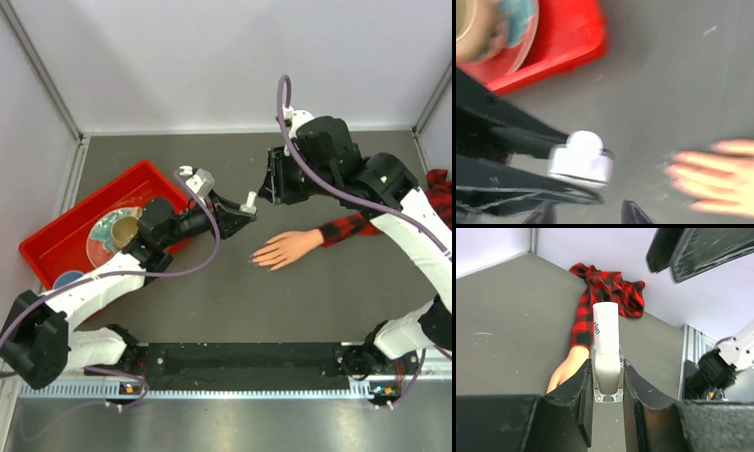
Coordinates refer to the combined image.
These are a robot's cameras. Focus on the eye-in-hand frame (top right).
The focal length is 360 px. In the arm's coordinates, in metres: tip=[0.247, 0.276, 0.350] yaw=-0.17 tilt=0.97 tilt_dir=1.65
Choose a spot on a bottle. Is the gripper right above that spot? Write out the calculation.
Bottle: at (585, 160)
Going straight down, the gripper lands at: (681, 186)
Offset right in the image ≈ -0.022 m
Offset up in the image ≈ 0.023 m
Image right, in the arm's axes = (cos(yaw), sin(yaw)) = (cos(-0.17), sin(-0.17)) = (0.986, -0.169)
Image up, in the arm's axes = (-sin(yaw), cos(yaw)) = (0.169, 0.986)
Move = offset right × image right + offset up × image up = -0.022 × (0.986, -0.169) + 0.023 × (0.169, 0.986) = (-0.018, 0.026) m
Target = tip + move = (0.247, 0.276) + (-0.018, 0.026) = (0.229, 0.302) m
Length of the move = √((-0.018)² + 0.026²) = 0.032 m
Lined up (within 0.02 m)? 0.032 ≥ 0.02, so no
